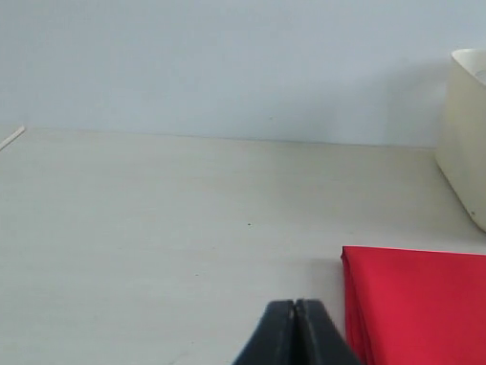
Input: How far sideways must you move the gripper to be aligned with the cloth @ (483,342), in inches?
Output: 5.3 to the right
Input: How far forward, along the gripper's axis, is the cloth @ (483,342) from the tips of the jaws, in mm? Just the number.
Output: 183
